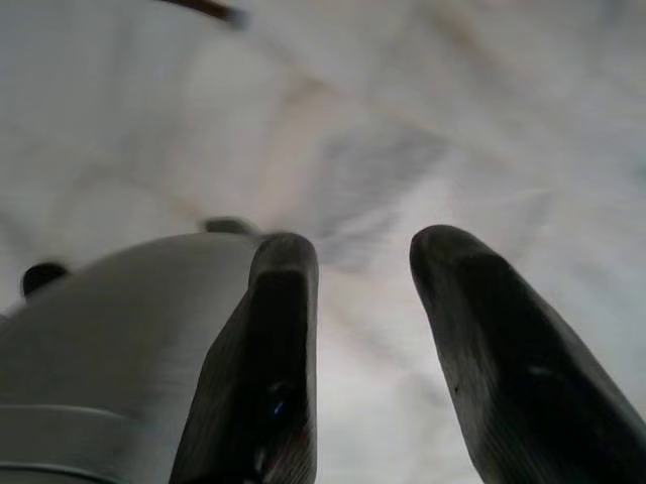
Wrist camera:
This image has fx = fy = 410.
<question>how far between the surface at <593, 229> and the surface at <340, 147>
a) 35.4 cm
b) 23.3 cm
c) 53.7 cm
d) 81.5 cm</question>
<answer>c) 53.7 cm</answer>
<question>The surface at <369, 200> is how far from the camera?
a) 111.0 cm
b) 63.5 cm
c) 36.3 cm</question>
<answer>b) 63.5 cm</answer>
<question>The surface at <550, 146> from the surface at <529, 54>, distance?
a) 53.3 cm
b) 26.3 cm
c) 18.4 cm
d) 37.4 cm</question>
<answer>c) 18.4 cm</answer>
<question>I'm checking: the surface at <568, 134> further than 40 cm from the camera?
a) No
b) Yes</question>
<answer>b) Yes</answer>
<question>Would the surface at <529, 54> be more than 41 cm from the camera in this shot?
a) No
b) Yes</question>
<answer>b) Yes</answer>
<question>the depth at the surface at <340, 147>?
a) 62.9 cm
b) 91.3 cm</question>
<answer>a) 62.9 cm</answer>
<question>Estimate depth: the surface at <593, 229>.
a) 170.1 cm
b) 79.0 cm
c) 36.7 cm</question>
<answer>b) 79.0 cm</answer>
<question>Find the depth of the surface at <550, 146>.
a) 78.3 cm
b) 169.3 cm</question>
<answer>a) 78.3 cm</answer>
